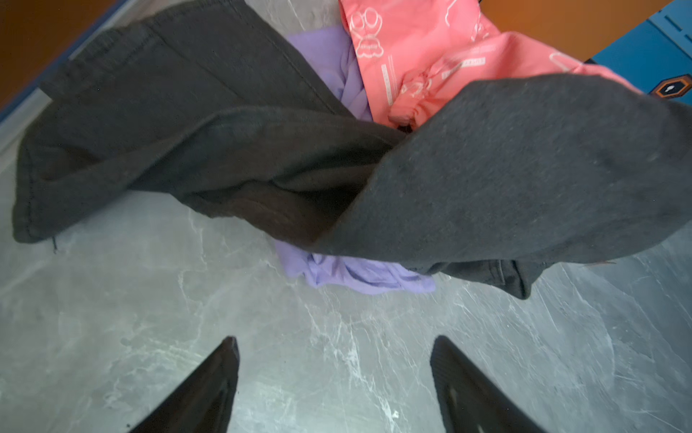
### distance camera the dark grey garment near (505, 179)
Use cm.
12.5cm

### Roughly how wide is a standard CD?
About 12 centimetres

### dist the dark grey garment near (505, 179) to the point near (422, 49)? Use cm.
21.9cm

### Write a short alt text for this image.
Gripper fingers facing a heap of dark, lilac and coral fabric on a marbled grey surface.

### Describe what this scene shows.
A crumpled pile of fabric in dark grey, lilac and coral pink lies on a grey, marble-patterned surface. Two dark gripper fingers reach in from the bottom edge, and parts of orange-brown and blue objects show at the top.

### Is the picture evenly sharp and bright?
No, it looks a little soft and the corners are darker than the middle.

